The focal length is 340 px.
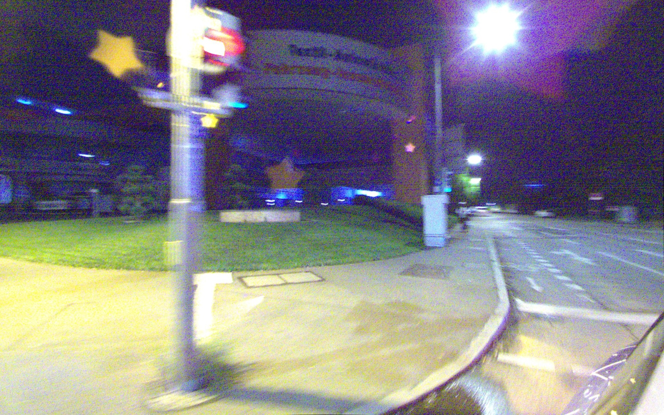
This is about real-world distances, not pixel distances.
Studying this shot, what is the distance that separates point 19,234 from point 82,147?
51.7 meters

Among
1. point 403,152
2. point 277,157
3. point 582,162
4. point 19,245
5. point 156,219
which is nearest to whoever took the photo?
point 19,245

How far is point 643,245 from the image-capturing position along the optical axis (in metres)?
13.3

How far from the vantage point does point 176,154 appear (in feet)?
186

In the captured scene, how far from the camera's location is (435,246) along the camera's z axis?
12.6 metres

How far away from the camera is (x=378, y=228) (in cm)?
1573

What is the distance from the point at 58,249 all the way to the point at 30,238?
2.97m

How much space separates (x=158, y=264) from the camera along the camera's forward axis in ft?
24.3

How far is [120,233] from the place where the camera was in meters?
10.9

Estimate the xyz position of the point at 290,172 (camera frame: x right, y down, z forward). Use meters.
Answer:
(-6.45, -5.29, 60.21)

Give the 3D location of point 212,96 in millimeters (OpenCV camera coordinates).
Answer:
(-938, -837, 2788)

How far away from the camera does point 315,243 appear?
9726mm

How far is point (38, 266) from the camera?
7361 millimetres

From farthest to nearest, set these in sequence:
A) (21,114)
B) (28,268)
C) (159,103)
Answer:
(21,114) > (28,268) > (159,103)

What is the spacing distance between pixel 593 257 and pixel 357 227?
8147 mm

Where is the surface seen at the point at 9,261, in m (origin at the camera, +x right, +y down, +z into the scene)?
(-7.32, 1.28, 7.90)

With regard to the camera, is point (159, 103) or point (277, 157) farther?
point (277, 157)

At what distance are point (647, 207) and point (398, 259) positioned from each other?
125 ft

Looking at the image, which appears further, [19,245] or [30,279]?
[19,245]

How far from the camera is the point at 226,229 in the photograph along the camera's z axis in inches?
405

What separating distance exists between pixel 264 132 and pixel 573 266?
1578 inches

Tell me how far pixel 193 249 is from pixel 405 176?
31.9m

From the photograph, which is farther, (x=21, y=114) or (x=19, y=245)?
(x=21, y=114)
